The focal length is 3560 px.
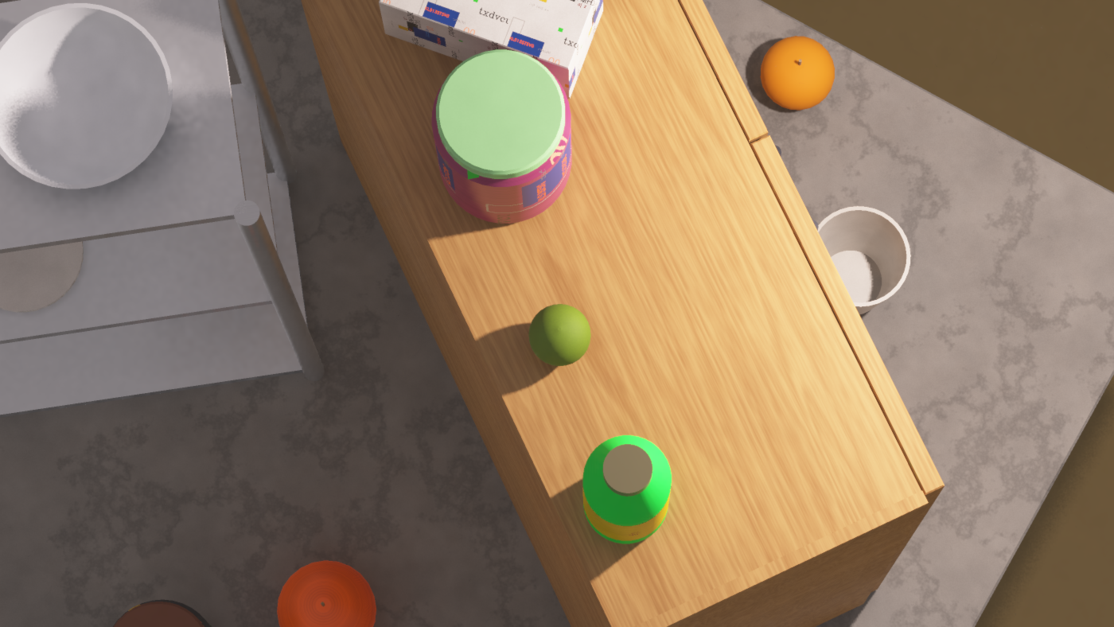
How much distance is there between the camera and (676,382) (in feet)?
7.522

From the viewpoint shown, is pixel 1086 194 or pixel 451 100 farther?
pixel 1086 194

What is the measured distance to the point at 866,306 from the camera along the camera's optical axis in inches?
109.29

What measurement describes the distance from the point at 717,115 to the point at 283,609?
2.131ft

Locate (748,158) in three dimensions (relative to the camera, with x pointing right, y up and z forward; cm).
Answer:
(12.5, 10.1, 232.1)

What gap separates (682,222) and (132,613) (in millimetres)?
630

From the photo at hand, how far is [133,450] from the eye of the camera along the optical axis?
112.18 inches

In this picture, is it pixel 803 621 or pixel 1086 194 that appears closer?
pixel 803 621

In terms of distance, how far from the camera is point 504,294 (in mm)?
2305

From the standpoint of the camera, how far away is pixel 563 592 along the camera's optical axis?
2.679m

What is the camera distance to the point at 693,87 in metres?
2.331

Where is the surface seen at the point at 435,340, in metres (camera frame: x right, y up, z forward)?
(-0.097, -0.021, 2.861)

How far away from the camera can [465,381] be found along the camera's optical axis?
8.826 feet

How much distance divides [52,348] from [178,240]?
308 mm

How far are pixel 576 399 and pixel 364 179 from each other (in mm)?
552

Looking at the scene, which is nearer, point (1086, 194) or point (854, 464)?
point (854, 464)

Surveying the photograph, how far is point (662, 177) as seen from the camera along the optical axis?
7.609ft

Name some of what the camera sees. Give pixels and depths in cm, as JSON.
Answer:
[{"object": "jar", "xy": [503, 136], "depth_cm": 219.4}, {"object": "cup", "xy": [866, 254], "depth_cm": 286.9}]
